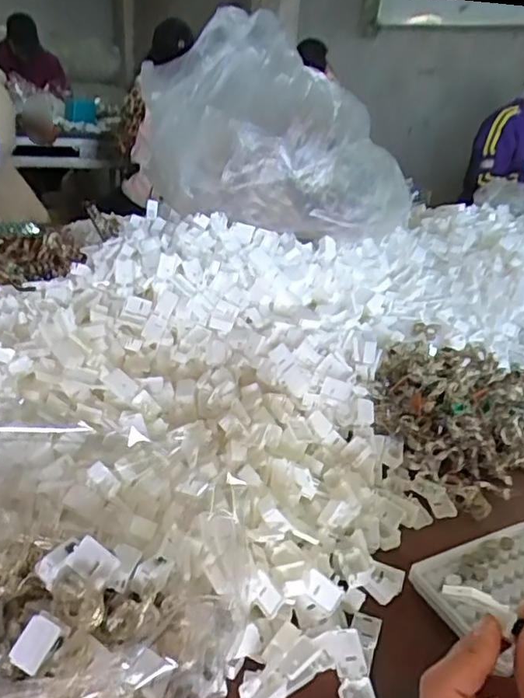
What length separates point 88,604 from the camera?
1.016 feet

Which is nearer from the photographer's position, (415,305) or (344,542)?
(344,542)

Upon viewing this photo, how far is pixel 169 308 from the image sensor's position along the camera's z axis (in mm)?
607

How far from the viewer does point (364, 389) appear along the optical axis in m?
0.59

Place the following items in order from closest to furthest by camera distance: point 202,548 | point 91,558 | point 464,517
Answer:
point 91,558 < point 202,548 < point 464,517

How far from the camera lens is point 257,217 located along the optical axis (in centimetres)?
70.2

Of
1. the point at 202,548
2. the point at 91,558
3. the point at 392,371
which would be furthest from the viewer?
the point at 392,371

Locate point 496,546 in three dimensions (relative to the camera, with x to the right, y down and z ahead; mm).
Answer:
(188, 159, 472)

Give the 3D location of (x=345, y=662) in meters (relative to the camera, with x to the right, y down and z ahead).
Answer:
(0.053, 0.198, 0.370)

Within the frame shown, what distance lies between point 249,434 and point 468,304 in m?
0.48

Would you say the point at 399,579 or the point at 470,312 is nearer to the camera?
the point at 399,579

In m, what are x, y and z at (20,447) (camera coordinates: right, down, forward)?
(-0.192, 0.078, 0.465)

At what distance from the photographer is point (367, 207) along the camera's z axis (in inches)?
27.52

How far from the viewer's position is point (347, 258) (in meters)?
0.71

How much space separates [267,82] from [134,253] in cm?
26.8

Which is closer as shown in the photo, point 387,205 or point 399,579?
point 399,579

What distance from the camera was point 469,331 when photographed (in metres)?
0.76

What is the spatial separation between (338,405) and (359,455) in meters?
0.05

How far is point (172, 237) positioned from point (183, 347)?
0.16 m

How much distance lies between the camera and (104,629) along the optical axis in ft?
1.06

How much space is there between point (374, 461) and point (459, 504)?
8.3 centimetres

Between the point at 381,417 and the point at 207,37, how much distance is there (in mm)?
465

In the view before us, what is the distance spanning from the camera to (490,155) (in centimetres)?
207.6
